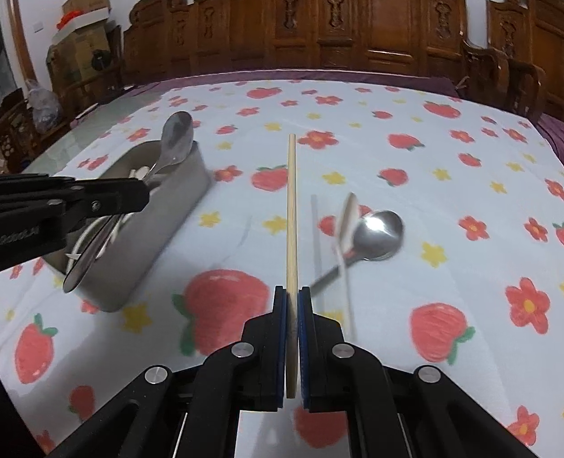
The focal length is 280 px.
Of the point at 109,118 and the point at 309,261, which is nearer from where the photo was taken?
the point at 309,261

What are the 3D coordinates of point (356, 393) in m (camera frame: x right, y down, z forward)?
(0.019, 0.042, 0.060)

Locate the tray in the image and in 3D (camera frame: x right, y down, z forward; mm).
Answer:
(177, 204), at (-109, -26, 272)

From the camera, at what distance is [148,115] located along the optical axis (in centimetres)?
60.0

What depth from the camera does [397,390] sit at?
0.065m

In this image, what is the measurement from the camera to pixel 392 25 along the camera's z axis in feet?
2.915

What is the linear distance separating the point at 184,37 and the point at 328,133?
4.872 ft

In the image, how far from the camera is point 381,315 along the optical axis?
18.7 cm

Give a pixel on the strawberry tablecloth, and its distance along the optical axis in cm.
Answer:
(473, 177), 28.7 cm

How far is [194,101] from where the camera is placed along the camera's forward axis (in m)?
0.603

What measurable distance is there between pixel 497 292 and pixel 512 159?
0.894 ft

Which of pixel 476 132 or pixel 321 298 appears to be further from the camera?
pixel 476 132

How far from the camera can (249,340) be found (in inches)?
3.44

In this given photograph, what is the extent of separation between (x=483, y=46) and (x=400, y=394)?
4.684 ft

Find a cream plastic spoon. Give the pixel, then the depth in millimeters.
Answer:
(345, 222), 229 millimeters

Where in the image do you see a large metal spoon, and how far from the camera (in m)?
[376, 231], 0.218 m

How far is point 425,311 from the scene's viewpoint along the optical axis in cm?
18.3

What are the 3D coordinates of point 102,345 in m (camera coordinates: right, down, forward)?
(-0.158, 0.101, 0.188)

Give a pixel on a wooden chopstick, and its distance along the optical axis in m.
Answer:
[291,195], 0.177 m

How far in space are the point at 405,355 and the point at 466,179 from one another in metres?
0.240

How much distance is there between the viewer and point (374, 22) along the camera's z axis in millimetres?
914

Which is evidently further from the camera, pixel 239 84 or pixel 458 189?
pixel 239 84
